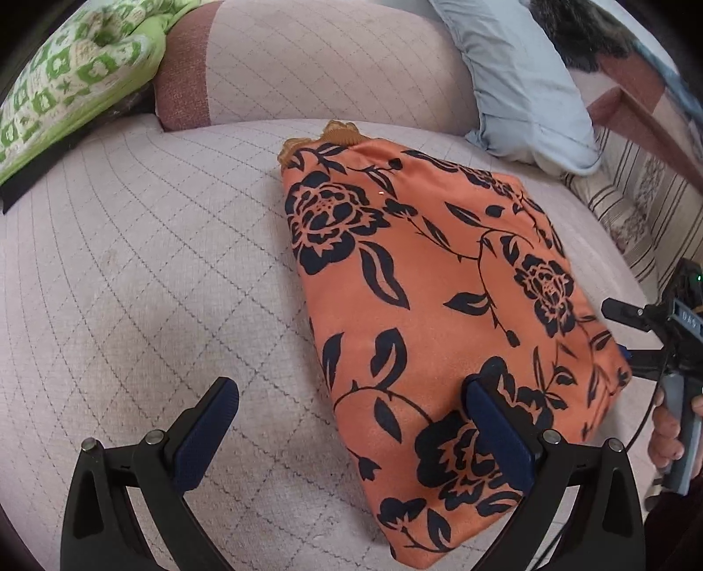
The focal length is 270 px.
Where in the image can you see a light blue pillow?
(522, 79)

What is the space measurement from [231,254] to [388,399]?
6.14 inches

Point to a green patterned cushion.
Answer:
(74,74)

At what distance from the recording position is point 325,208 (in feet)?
0.527

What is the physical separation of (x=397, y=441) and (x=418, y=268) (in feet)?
0.288

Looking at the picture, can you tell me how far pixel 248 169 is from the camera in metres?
0.245

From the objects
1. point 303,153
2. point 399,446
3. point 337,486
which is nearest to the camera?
point 399,446

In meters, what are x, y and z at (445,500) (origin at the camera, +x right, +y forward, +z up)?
(0.046, 0.098, -0.096)

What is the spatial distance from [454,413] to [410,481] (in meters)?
0.038

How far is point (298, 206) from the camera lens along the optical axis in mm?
172

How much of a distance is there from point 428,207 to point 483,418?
14.2 centimetres

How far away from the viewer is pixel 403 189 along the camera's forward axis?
179mm

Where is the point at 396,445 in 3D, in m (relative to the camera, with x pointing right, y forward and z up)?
(0.020, 0.107, -0.065)

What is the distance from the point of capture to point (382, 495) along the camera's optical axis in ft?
0.346

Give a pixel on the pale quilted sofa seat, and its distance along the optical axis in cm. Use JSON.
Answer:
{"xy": [131, 286], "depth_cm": 16.2}

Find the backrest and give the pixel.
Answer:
[307, 57]

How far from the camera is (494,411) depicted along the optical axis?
0.083 metres

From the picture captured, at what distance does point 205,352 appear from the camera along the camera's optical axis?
0.155m

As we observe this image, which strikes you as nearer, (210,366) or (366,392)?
(366,392)

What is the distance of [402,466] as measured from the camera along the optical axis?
105 mm

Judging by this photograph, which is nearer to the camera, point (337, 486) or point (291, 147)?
point (337, 486)
